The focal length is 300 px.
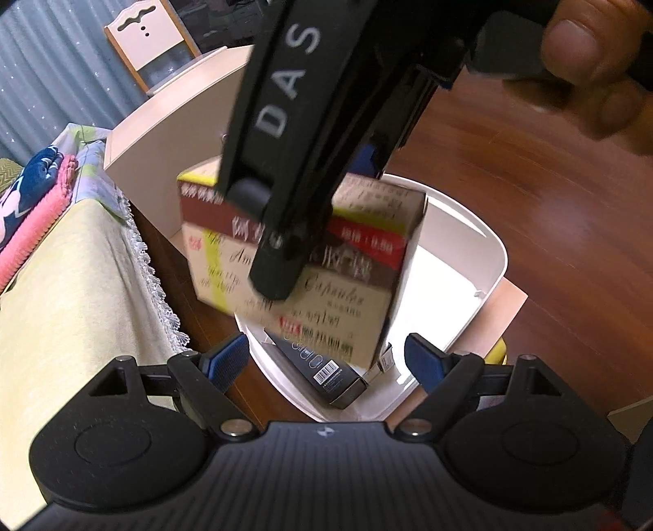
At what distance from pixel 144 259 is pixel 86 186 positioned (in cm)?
35.3

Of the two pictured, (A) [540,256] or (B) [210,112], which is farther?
(A) [540,256]

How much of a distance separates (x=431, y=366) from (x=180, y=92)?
664mm

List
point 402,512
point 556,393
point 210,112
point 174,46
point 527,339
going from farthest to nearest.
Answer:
point 174,46, point 527,339, point 210,112, point 556,393, point 402,512

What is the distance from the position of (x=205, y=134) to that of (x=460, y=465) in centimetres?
56.5

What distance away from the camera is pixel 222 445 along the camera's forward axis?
0.172 feet

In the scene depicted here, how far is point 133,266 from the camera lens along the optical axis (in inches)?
26.33

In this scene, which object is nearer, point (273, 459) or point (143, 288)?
point (273, 459)

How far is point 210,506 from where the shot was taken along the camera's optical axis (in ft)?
0.117

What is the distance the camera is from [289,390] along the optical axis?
0.979 ft

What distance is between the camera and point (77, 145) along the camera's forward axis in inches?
41.49

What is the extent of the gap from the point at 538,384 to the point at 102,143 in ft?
5.755

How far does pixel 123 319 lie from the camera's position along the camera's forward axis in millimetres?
404

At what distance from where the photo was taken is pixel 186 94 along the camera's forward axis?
0.467 meters

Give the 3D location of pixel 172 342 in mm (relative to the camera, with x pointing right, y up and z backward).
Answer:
(-318, -157, -551)

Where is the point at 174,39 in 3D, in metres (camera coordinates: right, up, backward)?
(-0.863, 1.258, -1.205)

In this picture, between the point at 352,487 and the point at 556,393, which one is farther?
the point at 556,393

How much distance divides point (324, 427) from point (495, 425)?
0.127ft

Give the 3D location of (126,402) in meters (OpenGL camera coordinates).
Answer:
(-0.052, -0.035, -0.060)

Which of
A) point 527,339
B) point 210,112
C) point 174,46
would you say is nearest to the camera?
point 210,112

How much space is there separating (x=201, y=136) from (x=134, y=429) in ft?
1.747

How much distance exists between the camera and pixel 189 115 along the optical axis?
44.2cm

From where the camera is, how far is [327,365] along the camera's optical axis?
32.6cm
